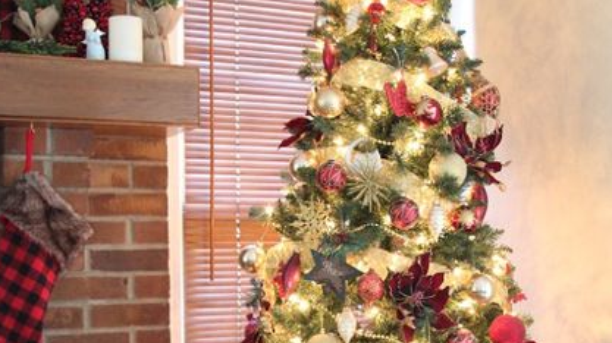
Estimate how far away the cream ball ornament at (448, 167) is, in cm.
210.2
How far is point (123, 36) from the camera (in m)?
2.291
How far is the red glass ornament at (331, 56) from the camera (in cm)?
220.5
